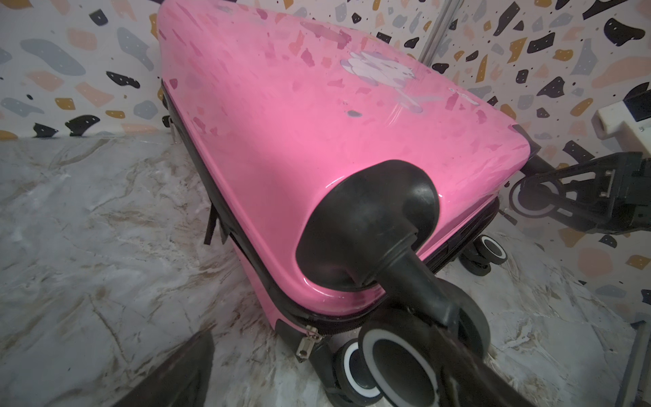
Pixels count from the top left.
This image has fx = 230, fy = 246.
How far does the arm still need to advance before the fingertips are even with the black wheel at (356,380) in cm? Digits only.
Answer:
6.4
is the black wheel at (356,380) on the gripper's right side
Write 1 for yes and 0 for no.
Answer:
1
